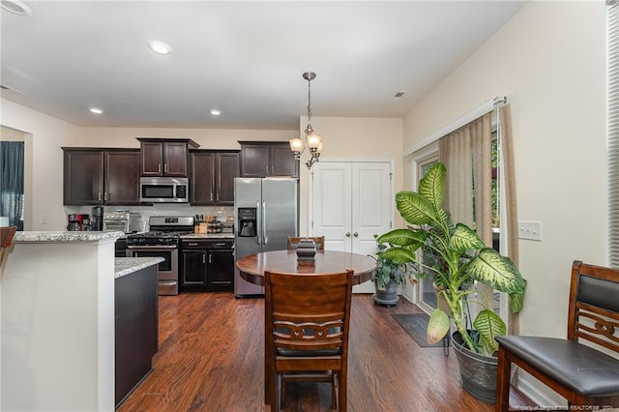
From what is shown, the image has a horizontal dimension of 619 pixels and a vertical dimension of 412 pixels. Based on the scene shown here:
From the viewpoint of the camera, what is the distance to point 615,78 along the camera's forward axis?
1388 mm

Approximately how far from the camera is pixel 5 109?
11.5ft

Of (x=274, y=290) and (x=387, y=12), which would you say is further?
(x=387, y=12)

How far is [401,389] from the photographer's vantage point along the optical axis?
1941 millimetres

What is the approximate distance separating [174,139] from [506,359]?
4.79 meters

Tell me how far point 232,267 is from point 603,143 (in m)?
4.18

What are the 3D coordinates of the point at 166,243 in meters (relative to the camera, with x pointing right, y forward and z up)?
(-2.24, 4.17, -0.58)

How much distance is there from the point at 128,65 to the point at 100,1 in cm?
89

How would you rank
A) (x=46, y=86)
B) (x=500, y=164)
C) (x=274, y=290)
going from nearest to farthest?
(x=274, y=290)
(x=500, y=164)
(x=46, y=86)

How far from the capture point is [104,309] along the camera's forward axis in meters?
1.54

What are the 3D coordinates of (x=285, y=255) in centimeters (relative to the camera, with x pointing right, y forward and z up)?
(-21, 241, -45)

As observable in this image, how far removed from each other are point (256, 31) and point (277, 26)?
18 cm

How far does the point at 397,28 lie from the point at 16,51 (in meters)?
3.39

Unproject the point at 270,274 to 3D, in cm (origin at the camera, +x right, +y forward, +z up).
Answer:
(-20, 133, -34)

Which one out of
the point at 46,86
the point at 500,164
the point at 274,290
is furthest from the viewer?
the point at 46,86

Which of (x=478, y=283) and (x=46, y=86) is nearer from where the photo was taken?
(x=478, y=283)

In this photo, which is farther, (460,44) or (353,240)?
(353,240)

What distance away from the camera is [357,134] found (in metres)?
4.21

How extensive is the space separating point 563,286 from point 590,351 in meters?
0.46

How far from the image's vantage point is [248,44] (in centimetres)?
232

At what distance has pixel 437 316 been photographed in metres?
1.84

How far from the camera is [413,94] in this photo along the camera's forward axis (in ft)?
11.0

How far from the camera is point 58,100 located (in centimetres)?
352
